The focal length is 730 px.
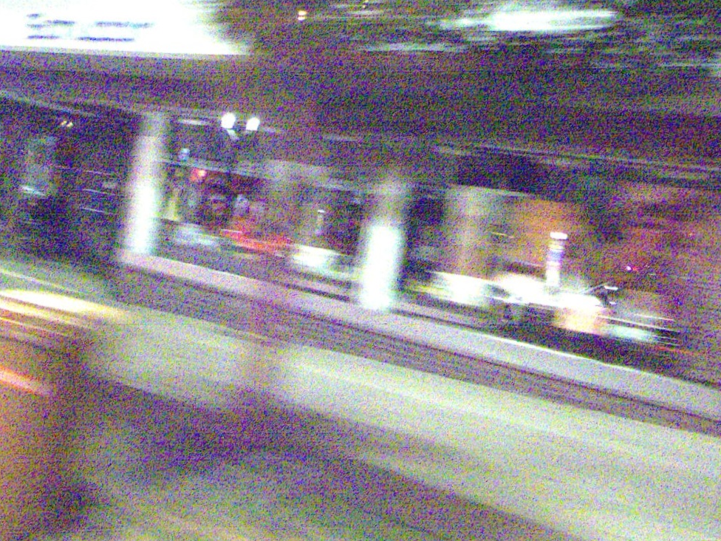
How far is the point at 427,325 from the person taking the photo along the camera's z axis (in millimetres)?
7607

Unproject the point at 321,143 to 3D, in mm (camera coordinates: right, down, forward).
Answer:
(-130, -396, 2359)

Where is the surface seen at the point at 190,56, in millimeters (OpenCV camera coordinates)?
(-1780, -2153, 7373)

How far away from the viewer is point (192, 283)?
346 inches

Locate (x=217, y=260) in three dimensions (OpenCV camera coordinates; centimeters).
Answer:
(-175, -11, 877)

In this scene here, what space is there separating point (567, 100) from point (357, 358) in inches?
233

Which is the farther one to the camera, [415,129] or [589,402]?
[589,402]

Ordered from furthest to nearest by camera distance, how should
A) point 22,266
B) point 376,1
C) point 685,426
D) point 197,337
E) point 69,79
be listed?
point 22,266 > point 69,79 > point 197,337 > point 685,426 > point 376,1

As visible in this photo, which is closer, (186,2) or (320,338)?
(186,2)

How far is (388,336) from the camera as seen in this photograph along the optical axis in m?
7.77

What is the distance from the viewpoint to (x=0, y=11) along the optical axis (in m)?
8.62

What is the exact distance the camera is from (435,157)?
2.64 meters

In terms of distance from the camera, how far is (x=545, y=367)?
23.5 ft

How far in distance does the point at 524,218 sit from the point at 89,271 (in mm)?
7129

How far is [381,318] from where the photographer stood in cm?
782

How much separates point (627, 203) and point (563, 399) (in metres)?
2.02

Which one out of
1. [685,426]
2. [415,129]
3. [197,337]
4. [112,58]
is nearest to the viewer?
[415,129]

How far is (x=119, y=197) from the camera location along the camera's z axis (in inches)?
492

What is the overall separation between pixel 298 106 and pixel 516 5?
0.80m

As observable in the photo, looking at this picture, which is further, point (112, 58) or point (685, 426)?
point (112, 58)

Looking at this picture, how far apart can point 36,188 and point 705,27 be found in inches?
850

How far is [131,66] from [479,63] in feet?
26.5

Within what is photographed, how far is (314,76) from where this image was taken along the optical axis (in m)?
2.02
